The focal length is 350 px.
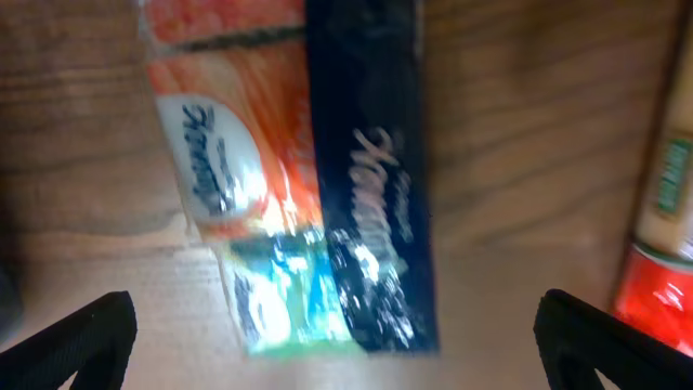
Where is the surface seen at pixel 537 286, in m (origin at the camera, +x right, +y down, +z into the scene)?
(0.096, 0.046, 0.173)

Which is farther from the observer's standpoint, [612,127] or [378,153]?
[612,127]

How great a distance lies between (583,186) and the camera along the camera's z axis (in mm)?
152

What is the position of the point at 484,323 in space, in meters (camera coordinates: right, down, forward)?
(0.074, 0.068, 0.182)

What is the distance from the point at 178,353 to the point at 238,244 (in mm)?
138

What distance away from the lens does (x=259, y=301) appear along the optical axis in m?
0.113

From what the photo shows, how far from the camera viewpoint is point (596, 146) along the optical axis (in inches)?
5.72

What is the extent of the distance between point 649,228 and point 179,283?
215 mm

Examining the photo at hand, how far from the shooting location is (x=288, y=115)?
0.087 meters

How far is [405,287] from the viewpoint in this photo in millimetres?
106

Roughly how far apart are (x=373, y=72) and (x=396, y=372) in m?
0.175

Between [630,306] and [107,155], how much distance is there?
245mm

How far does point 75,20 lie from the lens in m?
0.134

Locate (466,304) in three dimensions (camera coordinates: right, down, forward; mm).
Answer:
(63, 57, 178)

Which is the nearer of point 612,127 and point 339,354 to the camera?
point 612,127

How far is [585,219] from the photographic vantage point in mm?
158

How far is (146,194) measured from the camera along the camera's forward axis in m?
0.161

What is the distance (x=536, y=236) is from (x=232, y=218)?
137mm

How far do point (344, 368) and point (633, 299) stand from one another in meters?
0.146

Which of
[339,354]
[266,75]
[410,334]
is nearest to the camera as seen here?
[266,75]

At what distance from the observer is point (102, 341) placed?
0.080 metres

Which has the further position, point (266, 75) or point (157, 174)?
point (157, 174)

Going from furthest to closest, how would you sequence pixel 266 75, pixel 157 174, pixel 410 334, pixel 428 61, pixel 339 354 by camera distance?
pixel 339 354 > pixel 157 174 > pixel 428 61 > pixel 410 334 > pixel 266 75
